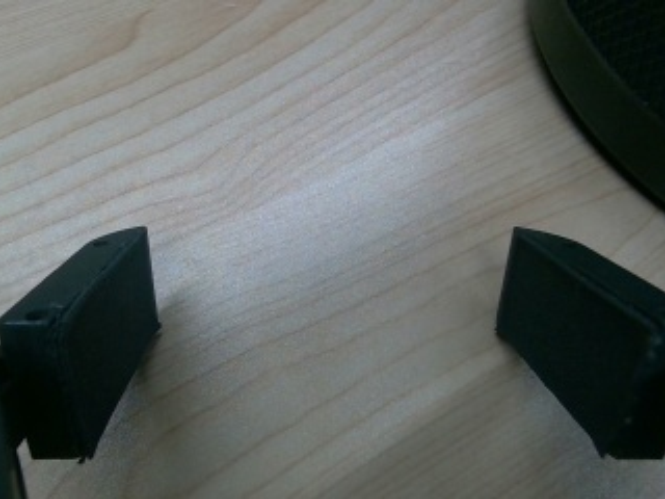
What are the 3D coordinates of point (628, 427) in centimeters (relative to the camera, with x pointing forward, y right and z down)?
(6.7, 4.1, 2.5)

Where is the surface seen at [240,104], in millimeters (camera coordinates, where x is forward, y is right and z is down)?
(128, -27, -41)

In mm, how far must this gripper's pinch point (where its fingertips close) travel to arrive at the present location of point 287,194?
20

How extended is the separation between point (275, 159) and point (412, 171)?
0.037 m

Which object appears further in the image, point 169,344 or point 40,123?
point 40,123

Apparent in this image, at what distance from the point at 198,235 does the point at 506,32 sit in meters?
0.117

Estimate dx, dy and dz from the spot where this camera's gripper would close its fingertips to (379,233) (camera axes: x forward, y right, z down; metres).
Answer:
(0.001, 0.011, -0.006)

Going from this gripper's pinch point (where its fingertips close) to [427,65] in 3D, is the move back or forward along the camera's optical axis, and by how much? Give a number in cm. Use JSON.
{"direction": "forward", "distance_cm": 2.8}

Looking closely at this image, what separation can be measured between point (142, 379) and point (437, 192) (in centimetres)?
8.4

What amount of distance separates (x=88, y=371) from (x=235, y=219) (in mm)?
56

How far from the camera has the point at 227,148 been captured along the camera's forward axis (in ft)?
0.396

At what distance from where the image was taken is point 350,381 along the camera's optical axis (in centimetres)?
9.6

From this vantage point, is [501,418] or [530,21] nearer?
[501,418]

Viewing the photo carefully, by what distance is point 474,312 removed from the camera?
10.6 cm

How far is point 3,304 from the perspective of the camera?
0.317ft

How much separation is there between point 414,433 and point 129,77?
123mm

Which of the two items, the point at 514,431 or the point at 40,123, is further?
the point at 40,123

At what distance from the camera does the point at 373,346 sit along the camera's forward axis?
10.0cm

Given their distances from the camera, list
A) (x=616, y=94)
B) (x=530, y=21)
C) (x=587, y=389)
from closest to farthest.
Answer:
1. (x=587, y=389)
2. (x=616, y=94)
3. (x=530, y=21)

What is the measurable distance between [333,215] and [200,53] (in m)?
0.069

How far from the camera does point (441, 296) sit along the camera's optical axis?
0.107m

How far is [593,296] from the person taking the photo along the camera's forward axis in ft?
0.230

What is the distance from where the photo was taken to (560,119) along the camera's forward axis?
0.439 feet

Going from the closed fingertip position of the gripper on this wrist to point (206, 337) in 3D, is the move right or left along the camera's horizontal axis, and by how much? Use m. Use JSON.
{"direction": "left", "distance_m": 0.028}

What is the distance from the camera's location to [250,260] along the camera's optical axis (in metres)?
0.107

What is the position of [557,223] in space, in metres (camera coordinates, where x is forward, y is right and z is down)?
(0.118, 0.056, -0.007)

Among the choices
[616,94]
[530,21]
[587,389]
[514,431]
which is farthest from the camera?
[530,21]
